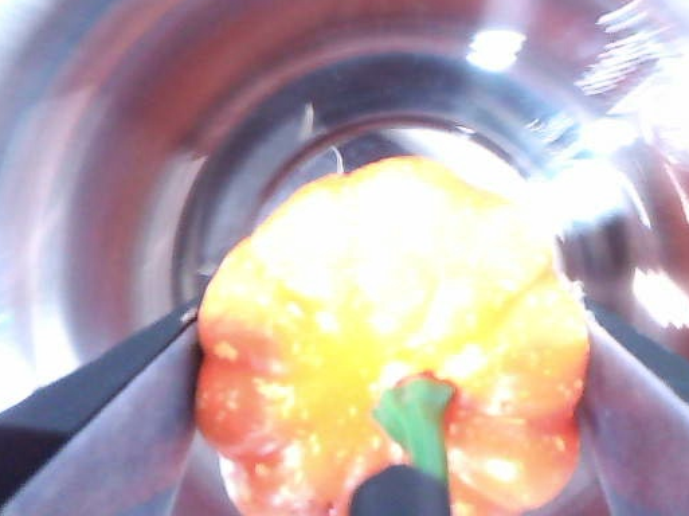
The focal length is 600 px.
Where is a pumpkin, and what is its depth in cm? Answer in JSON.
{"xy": [392, 329], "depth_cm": 9.8}
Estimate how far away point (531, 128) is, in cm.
22.7
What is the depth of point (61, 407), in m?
0.082
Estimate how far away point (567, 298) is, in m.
0.109
